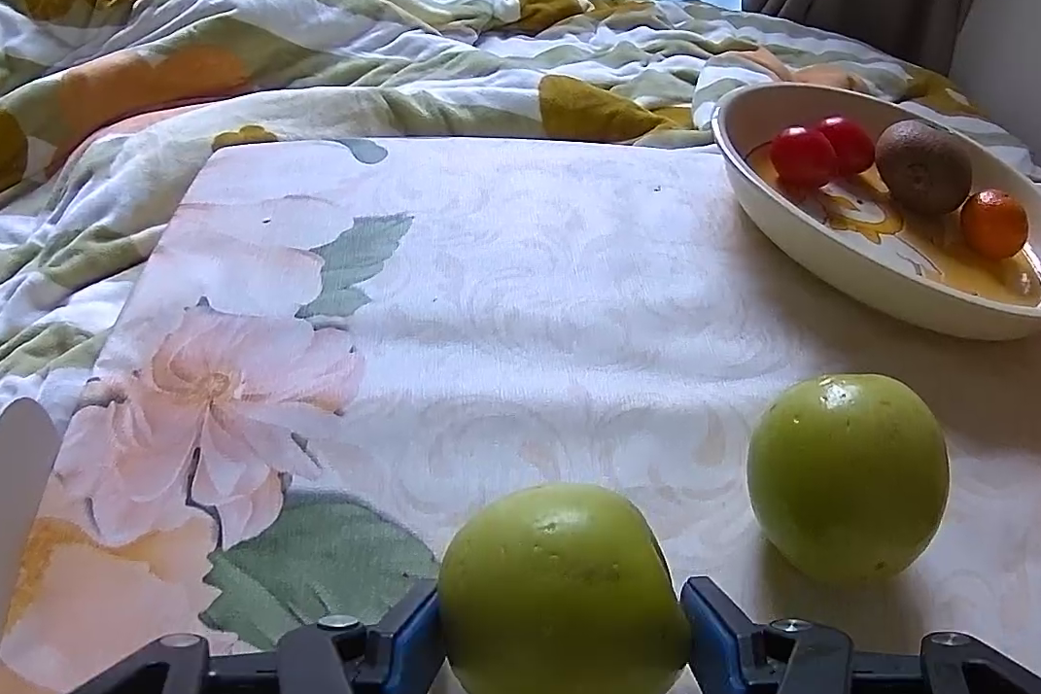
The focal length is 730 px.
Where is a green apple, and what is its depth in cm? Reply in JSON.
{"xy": [563, 623], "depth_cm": 11.7}
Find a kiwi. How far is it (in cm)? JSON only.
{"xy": [924, 166], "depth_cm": 29.2}
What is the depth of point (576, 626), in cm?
11.7
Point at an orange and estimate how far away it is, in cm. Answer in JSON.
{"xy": [994, 224], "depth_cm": 28.4}
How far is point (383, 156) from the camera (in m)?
0.30
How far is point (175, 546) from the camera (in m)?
0.17
